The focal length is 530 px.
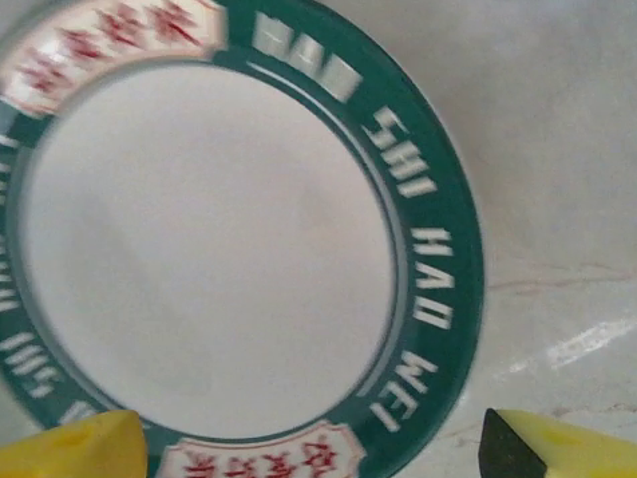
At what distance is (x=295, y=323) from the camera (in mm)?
179

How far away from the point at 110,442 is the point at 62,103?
0.133 m

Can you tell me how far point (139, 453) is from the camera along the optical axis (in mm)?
91

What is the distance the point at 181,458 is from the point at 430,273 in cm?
11.9

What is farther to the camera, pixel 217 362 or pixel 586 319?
pixel 217 362

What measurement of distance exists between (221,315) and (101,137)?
0.072 m

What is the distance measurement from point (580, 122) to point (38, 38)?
0.163 meters

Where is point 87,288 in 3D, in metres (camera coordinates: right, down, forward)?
(-0.083, 0.018, 0.187)

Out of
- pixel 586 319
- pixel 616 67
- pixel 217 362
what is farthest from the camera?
pixel 217 362

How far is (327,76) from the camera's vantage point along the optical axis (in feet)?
0.477

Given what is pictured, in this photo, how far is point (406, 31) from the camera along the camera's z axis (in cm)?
14.8

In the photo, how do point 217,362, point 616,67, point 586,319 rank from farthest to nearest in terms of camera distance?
point 217,362
point 586,319
point 616,67

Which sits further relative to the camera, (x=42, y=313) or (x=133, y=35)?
(x=42, y=313)

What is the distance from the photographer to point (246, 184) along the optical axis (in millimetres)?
169

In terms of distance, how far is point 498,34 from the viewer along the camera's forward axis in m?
0.144

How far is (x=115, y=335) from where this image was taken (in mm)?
190

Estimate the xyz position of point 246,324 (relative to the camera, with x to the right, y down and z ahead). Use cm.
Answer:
(-2.5, 2.9, 18.0)

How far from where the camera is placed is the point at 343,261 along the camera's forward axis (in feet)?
0.560

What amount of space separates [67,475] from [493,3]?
0.144 m

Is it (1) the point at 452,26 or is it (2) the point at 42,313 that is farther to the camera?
(2) the point at 42,313

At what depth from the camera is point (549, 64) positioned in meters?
0.143

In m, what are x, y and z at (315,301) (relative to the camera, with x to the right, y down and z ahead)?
(-0.001, 0.021, 0.176)

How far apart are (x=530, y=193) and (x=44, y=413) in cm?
19.0
